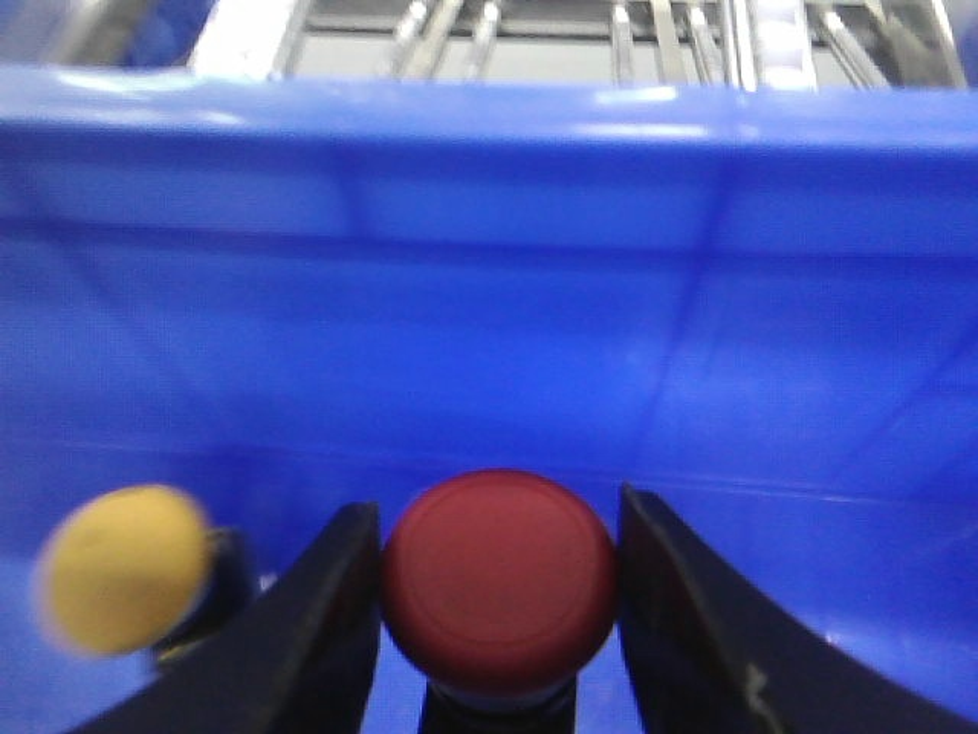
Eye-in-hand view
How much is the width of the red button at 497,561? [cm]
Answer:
3.1 cm
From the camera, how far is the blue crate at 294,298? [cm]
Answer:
18.3 cm
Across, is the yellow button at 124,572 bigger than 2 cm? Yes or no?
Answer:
yes
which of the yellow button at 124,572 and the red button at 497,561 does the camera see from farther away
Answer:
the yellow button
